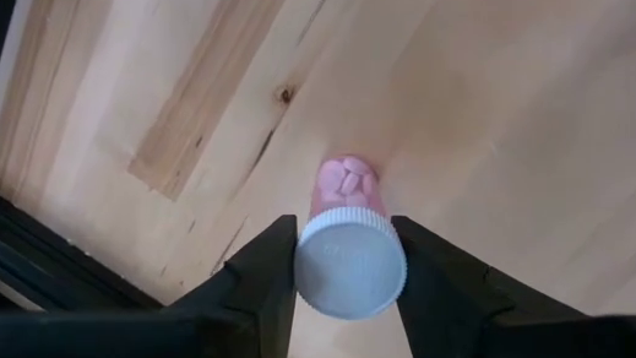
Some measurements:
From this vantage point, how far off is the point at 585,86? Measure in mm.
124 mm
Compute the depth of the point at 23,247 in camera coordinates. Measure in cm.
17.1 cm
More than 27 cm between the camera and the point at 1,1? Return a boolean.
False
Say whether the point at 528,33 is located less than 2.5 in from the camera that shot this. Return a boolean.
False
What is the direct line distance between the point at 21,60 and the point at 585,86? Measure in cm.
21.0 cm
